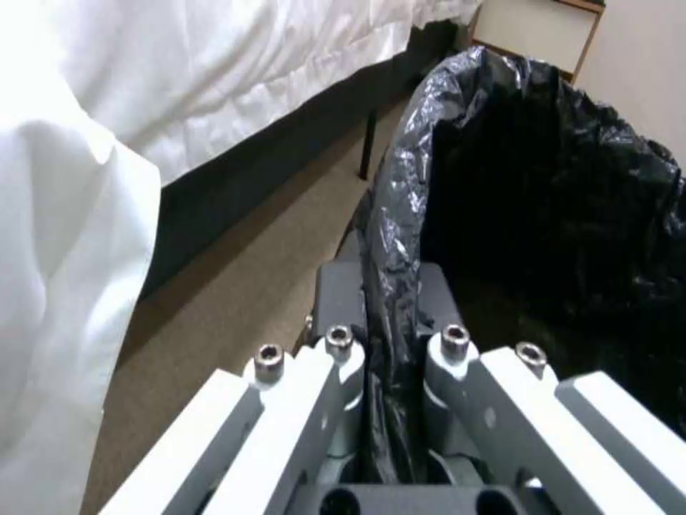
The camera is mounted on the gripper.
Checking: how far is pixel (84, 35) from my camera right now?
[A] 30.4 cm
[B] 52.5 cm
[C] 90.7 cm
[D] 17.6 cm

[D] 17.6 cm

